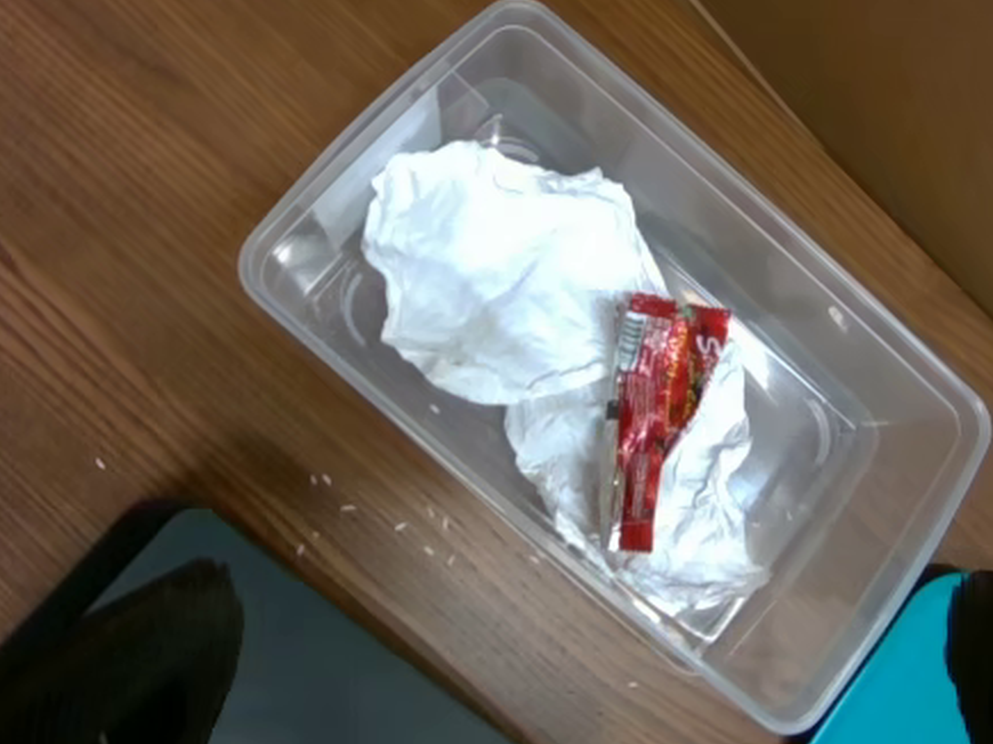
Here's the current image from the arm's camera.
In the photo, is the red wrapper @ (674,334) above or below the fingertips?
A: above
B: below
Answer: A: above
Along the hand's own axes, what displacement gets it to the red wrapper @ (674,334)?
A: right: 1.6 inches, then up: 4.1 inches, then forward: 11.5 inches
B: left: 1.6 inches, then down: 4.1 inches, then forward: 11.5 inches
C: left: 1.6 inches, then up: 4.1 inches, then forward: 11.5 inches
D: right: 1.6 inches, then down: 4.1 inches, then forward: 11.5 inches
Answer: D: right: 1.6 inches, then down: 4.1 inches, then forward: 11.5 inches
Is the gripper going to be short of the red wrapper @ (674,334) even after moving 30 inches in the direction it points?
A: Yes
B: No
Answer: B: No
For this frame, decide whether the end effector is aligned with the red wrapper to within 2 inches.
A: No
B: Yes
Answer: A: No
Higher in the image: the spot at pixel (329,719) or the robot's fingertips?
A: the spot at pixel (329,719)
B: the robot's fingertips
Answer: B: the robot's fingertips
